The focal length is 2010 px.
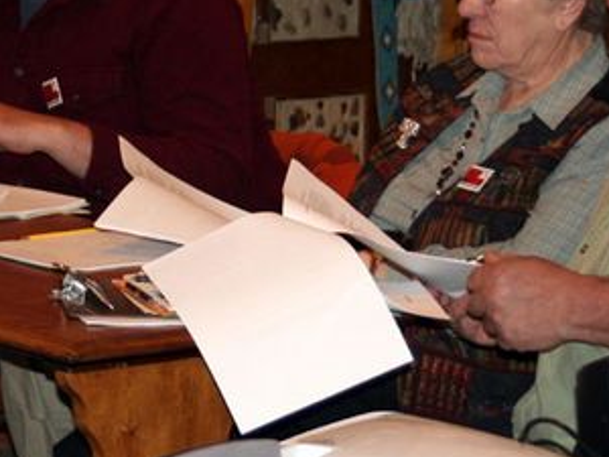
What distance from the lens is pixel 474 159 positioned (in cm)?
293

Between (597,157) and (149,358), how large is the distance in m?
0.77

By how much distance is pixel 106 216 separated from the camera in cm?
248

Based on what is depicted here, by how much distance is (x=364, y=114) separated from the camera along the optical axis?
4.99 metres

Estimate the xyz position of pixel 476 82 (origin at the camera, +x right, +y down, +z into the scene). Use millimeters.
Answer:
(256, -218, 3006)

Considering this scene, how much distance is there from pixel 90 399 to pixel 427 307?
1.45ft

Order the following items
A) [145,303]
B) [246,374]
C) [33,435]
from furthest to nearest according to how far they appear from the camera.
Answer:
[33,435] → [145,303] → [246,374]

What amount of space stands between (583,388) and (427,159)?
4.46 feet

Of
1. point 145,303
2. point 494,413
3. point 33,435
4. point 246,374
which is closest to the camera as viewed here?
point 246,374

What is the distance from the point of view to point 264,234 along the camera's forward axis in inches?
85.3

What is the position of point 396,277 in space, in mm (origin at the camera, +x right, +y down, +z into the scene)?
(120, 63, 2620)

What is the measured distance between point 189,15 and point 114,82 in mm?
164

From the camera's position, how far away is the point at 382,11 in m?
4.91

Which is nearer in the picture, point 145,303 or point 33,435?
point 145,303

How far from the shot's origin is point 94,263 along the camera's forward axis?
251cm

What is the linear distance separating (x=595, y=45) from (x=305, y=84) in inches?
77.2

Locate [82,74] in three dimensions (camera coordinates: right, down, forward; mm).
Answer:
(-362, -251, 3267)

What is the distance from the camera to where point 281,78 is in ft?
15.7

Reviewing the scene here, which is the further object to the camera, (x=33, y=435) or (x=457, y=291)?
(x=33, y=435)

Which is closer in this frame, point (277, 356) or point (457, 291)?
point (277, 356)

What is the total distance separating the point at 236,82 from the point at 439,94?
0.36 m

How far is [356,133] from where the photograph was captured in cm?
499

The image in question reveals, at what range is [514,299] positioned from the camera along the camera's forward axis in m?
2.34
